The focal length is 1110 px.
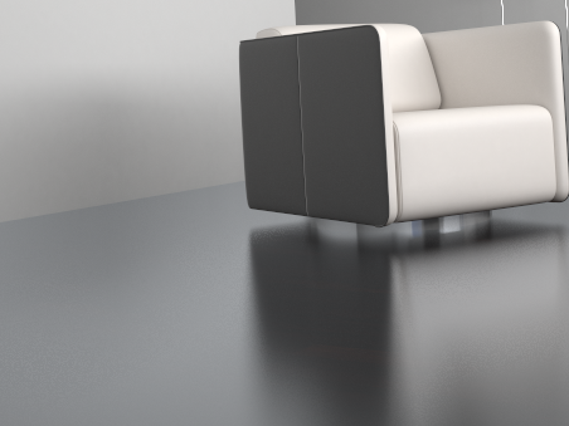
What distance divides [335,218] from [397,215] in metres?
0.27

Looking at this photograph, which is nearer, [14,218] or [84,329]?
[84,329]

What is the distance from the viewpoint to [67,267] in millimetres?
3251

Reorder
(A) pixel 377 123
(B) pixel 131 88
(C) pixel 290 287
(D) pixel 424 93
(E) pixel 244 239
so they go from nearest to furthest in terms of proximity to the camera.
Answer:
(C) pixel 290 287 < (A) pixel 377 123 < (E) pixel 244 239 < (D) pixel 424 93 < (B) pixel 131 88

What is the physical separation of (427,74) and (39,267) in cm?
163

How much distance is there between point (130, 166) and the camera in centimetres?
513

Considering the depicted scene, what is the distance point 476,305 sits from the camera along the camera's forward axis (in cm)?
240

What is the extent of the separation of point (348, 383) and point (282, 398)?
125mm

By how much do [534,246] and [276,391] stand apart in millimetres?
1501

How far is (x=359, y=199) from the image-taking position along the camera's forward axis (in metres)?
3.44

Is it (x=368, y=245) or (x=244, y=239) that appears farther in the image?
(x=244, y=239)

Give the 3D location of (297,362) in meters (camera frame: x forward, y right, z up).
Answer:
(2.01, 0.02, -0.26)

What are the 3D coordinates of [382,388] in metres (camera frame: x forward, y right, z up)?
(1.82, 0.16, -0.27)

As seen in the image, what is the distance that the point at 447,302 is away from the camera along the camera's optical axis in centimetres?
246

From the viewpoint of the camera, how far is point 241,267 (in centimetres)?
308

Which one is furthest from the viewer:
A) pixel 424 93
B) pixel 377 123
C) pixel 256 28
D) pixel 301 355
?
pixel 256 28

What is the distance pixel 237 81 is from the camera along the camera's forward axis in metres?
5.78

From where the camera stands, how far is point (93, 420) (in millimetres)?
1738

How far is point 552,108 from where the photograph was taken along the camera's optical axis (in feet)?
12.0

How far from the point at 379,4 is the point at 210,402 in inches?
236

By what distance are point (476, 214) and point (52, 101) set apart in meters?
1.98

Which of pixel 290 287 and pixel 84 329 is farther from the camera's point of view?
pixel 290 287

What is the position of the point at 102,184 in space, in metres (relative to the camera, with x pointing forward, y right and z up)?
(4.98, -0.81, 0.13)
